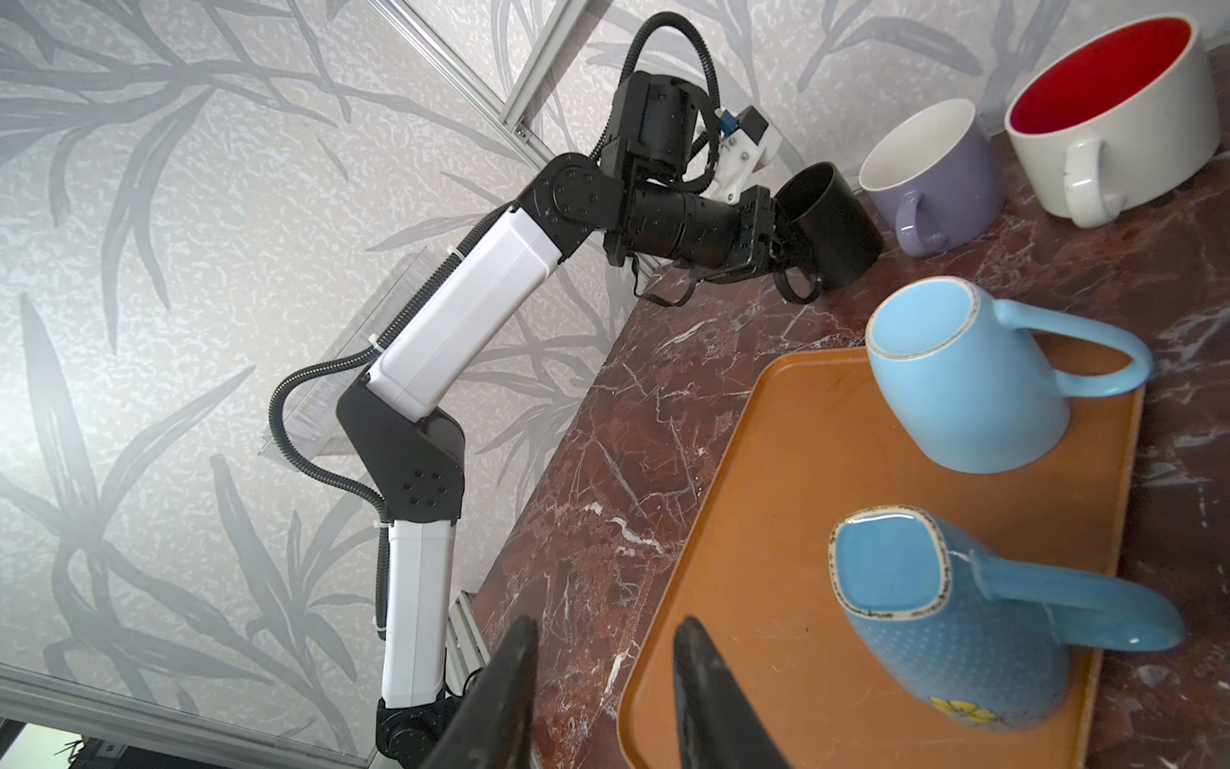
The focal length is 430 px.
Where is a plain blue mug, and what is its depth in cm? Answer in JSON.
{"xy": [971, 386], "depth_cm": 23.8}
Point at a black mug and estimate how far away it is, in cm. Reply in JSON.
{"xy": [826, 222], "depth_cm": 42.6}
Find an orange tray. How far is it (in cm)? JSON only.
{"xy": [822, 457], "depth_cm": 37.3}
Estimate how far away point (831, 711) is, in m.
0.272
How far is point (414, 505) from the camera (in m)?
0.352
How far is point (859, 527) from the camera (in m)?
0.216
